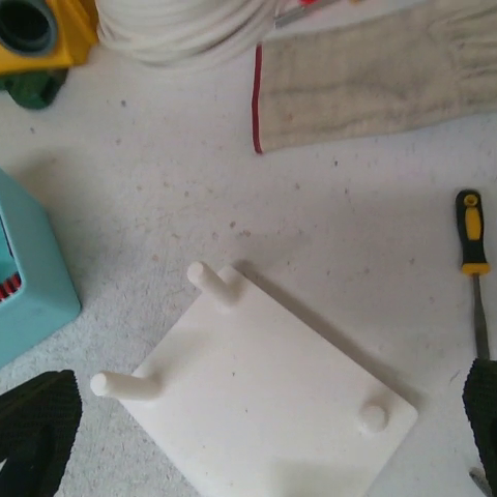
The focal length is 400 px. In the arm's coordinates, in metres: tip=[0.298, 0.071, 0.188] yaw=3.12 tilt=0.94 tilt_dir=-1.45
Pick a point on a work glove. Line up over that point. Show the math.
Work glove: pixel (431, 62)
Spot straight below the gripper: (321, 420)
Offset right in the picture ≈ 0.106 m
Offset up in the picture ≈ 0.260 m
Picture right, in the arm's axes = (cos(yaw), sin(yaw)) = (cos(3.12), sin(3.12)) = (-1.000, 0.022)
Picture up, in the arm's axes = (-sin(yaw), cos(yaw)) = (-0.022, -1.000)
Move = offset right × picture right + offset up × picture up = 0.106 × (-1.000, 0.022) + 0.260 × (-0.022, -1.000) = (-0.112, -0.258) m
Goal = tip + move = (0.298, 0.071) + (-0.112, -0.258) = (0.186, -0.187) m
Distance to move = √((-0.112)² + (-0.258)²) = 0.281 m
Lined up before moving (within 0.02 m)? 0.281 ≥ 0.02, so no
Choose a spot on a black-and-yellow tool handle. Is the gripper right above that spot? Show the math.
Black-and-yellow tool handle: pixel (467, 202)
Spot straight below the gripper: (321, 420)
Offset right in the picture ≈ 0.109 m
Offset up in the picture ≈ 0.135 m
Picture right, in the arm's axes = (cos(yaw), sin(yaw)) = (cos(3.12), sin(3.12)) = (-1.000, 0.022)
Picture up, in the arm's axes = (-sin(yaw), cos(yaw)) = (-0.022, -1.000)
Move = offset right × picture right + offset up × picture up = 0.109 × (-1.000, 0.022) + 0.135 × (-0.022, -1.000) = (-0.112, -0.133) m
Goal = tip + move = (0.298, 0.071) + (-0.112, -0.133) = (0.186, -0.062) m
Distance to move = √((-0.112)² + (-0.133)²) = 0.174 m
Lined up (within 0.02 m)? 0.174 ≥ 0.02, so no
